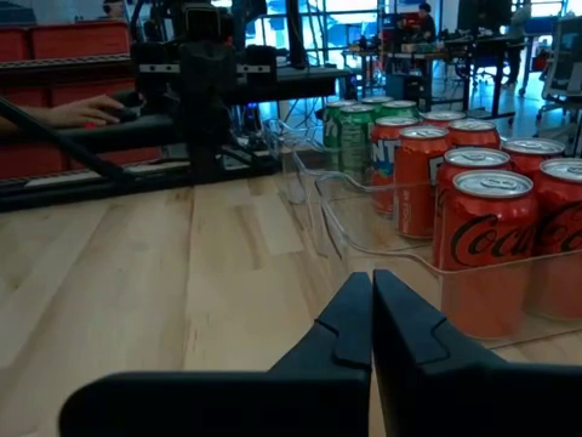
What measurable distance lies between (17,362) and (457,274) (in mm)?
363

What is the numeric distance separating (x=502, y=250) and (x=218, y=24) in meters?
0.472

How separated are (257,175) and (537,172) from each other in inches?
21.06

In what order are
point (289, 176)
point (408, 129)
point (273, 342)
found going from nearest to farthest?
point (273, 342) → point (408, 129) → point (289, 176)

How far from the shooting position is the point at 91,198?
721mm

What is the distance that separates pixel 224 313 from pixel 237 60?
1.180 feet

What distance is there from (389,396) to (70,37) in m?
2.467

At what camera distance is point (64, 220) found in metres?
0.643

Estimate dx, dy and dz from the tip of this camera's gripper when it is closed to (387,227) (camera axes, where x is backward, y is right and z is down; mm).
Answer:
(-397, 106, -8)

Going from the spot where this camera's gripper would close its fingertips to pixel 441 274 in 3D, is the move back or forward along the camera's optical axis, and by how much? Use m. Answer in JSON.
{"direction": "forward", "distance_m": 0.168}

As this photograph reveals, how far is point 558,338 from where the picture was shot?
0.966 feet

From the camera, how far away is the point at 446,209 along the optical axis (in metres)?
0.291

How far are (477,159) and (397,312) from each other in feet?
0.963

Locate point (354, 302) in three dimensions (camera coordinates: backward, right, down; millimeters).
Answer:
(-83, 14, 18)

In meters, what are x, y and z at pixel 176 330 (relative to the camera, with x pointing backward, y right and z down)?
(-0.360, -0.101, 0.101)

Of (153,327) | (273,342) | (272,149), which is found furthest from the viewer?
(272,149)

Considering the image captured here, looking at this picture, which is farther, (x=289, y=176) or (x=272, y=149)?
(x=272, y=149)

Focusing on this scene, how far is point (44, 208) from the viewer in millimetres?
707

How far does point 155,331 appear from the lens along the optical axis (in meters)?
0.362

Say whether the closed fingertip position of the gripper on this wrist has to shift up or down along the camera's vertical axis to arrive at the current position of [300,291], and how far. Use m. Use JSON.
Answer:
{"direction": "down", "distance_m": 0.054}

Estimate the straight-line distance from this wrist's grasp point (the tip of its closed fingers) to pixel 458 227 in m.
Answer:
0.196

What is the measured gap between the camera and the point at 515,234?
26.1 cm

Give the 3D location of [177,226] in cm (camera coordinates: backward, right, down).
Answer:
(-57.4, -15.9, 1.1)

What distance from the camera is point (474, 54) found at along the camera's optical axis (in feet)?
14.358

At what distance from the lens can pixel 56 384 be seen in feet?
1.039

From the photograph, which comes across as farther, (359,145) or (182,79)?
(359,145)

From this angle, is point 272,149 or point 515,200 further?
point 272,149
